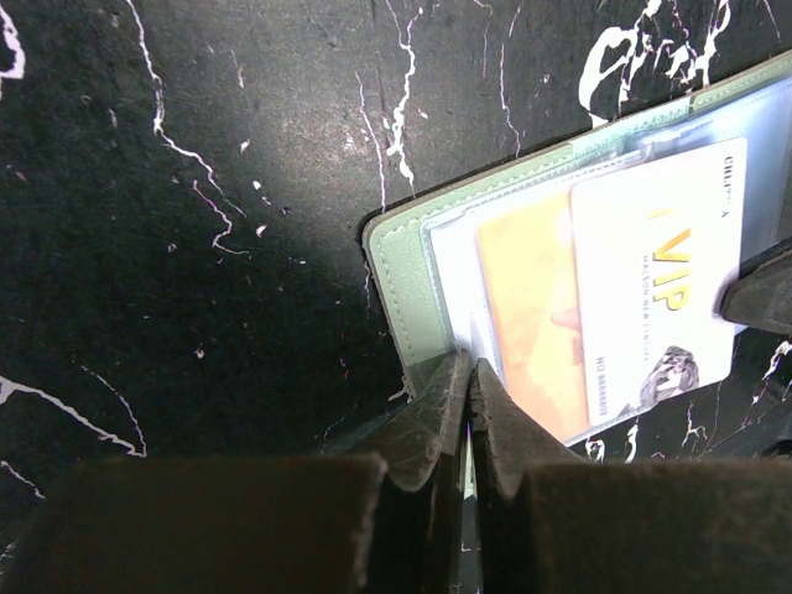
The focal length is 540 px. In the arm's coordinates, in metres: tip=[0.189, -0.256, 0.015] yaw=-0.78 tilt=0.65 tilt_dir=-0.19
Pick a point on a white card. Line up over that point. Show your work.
White card: at (658, 285)
Where the gripper would land: (457, 358)
Offset right in the image ≈ 0.060 m
Offset up in the image ≈ 0.015 m
Image right, in the arm's axes = (cos(yaw), sin(yaw)) = (cos(-0.78), sin(-0.78)) = (0.711, -0.703)
Image up, in the arm's axes = (-sin(yaw), cos(yaw)) = (0.703, 0.711)
Move = offset right * image right + offset up * image up = 0.060 * (0.711, -0.703) + 0.015 * (0.703, 0.711) = (0.053, -0.032) m
Goal = tip + move = (0.189, -0.256) + (0.053, -0.032) = (0.242, -0.288) m
Distance to move = sqrt(0.053^2 + (-0.032)^2) = 0.062 m
Already lined up (within 0.02 m)? 0.062 >= 0.02, so no
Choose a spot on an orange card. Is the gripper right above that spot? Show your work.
Orange card: at (522, 309)
Where the gripper would land: (457, 358)
Offset right in the image ≈ 0.016 m
Offset up in the image ≈ 0.015 m
Image right, in the arm's axes = (cos(yaw), sin(yaw)) = (cos(-0.78), sin(-0.78)) = (0.711, -0.703)
Image up, in the arm's axes = (-sin(yaw), cos(yaw)) = (0.703, 0.711)
Move = offset right * image right + offset up * image up = 0.016 * (0.711, -0.703) + 0.015 * (0.703, 0.711) = (0.022, -0.001) m
Goal = tip + move = (0.189, -0.256) + (0.022, -0.001) = (0.211, -0.257) m
Distance to move = sqrt(0.022^2 + (-0.001)^2) = 0.022 m
Lined up (within 0.02 m)? 0.022 >= 0.02, so no
